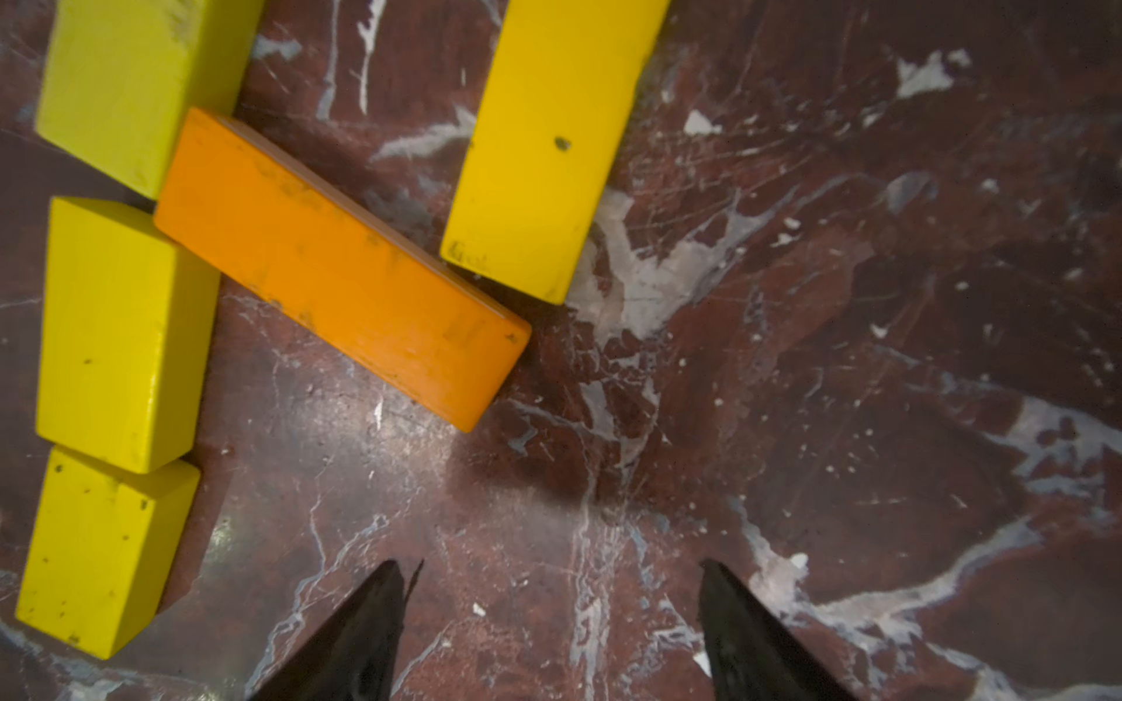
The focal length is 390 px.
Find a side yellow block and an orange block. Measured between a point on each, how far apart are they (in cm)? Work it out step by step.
Side yellow block: at (574, 49), depth ≈ 7.9 cm
Orange block: at (247, 208), depth ≈ 9.0 cm
Difference across the image ≈ 7.8 cm
Depth difference = 9.0 - 7.9 = 1.1 cm
Straight-line distance = sqrt(difference across the image^2 + depth difference^2) = sqrt(7.8^2 + 1.1^2) = 7.9 cm
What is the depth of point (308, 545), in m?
0.126
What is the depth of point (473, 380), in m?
0.096
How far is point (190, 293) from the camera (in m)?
0.100
